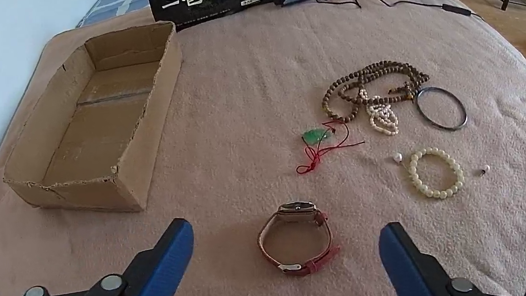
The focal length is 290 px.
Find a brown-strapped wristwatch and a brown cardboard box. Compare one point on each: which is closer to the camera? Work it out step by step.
Brown-strapped wristwatch: at (294, 211), depth ≈ 25.2 cm
Brown cardboard box: at (86, 146), depth ≈ 31.6 cm
Comparison: 25.2 < 31.6
Answer: brown-strapped wristwatch
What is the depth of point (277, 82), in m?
0.380
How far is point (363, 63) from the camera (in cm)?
40.5
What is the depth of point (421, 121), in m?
0.333
